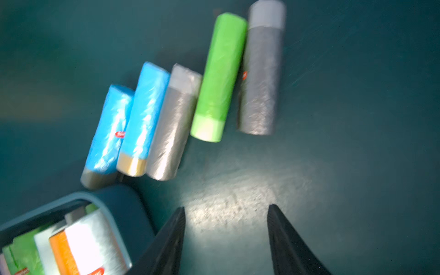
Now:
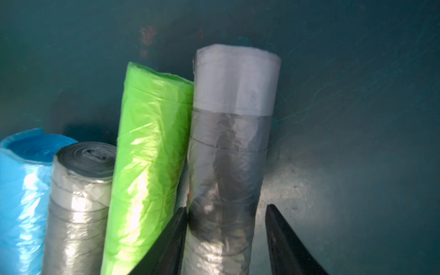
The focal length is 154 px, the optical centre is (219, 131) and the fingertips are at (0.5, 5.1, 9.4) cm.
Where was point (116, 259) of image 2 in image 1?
[206, 114]
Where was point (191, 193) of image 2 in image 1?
[247, 71]
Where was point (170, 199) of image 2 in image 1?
[234, 80]
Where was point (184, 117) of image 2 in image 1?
[244, 35]
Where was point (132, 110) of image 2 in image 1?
[222, 31]
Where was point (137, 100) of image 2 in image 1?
[226, 27]
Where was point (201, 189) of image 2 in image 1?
[252, 64]
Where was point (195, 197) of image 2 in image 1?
[249, 70]
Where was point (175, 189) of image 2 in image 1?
[238, 75]
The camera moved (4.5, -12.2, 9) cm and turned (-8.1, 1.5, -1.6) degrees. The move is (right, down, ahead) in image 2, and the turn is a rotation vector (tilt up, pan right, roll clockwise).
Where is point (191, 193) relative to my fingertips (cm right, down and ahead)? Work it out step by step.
Same point in image 1: (247, 71)
Lens distortion: small, but non-square pixels can throw off triangulation
Depth by eye ≈ 8.3 cm
Right of the camera ≈ -1.5 cm
Down from the camera ≈ 3.1 cm
From the fingertips = (right, down, depth) - fingertips = (-1.5, 3.1, 8.3) - (0.5, 5.1, 9.4) = (-2.0, -2.0, -1.1) cm
Between the fingers? no
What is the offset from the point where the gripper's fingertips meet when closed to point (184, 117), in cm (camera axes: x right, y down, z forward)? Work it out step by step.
Same point in image 1: (244, 35)
Lens distortion: small, but non-square pixels can throw off triangulation
Depth by eye ≈ 8.7 cm
Right of the camera = (x - centre x) × depth / focal length = (184 - 219) × 8.7 / 154 = -2.0 cm
Down from the camera = (y - centre y) × depth / focal length = (117 - 131) × 8.7 / 154 = -0.8 cm
From the fingertips = (right, down, depth) - fingertips = (-2.0, -0.8, 8.7) - (0.5, 5.1, 9.4) = (-2.5, -5.9, -0.7) cm
Between the fingers? no
